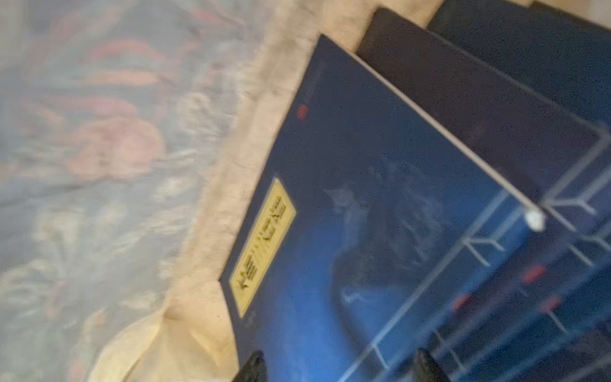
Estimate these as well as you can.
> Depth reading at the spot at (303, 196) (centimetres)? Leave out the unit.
13.8
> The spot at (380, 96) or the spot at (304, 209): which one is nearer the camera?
spot at (380, 96)
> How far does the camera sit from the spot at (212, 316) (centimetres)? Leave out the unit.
18.9
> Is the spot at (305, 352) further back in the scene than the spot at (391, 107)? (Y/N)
Y
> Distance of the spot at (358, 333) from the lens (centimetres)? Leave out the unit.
10.7
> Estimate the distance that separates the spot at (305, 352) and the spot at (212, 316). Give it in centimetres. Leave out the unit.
8.3
